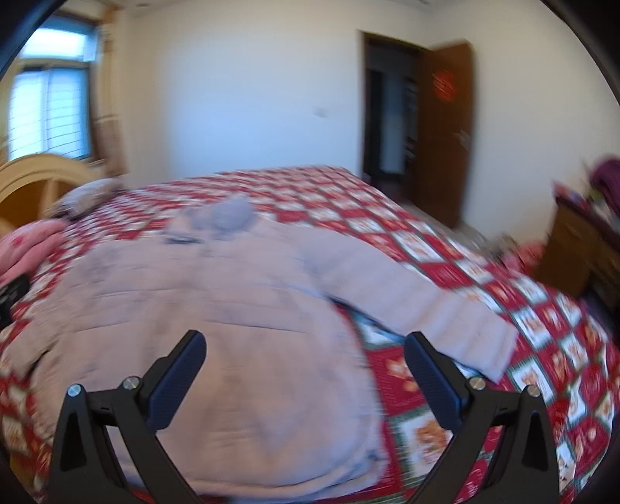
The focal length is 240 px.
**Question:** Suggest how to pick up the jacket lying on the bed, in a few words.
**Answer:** Pinch the fabric and lift gently

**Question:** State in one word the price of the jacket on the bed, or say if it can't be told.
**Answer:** Unknown

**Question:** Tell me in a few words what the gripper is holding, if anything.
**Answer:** Nothing, it's open and empty

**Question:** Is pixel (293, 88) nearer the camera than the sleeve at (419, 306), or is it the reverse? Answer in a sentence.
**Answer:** That's the sleeve at (419, 306).

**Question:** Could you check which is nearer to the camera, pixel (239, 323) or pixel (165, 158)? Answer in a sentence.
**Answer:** Pixel (239, 323) is closest.

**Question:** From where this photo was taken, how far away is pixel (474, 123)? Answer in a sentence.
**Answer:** The camera is 1.431m from pixel (474, 123).

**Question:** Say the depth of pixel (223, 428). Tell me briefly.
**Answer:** Close to 0.180m.

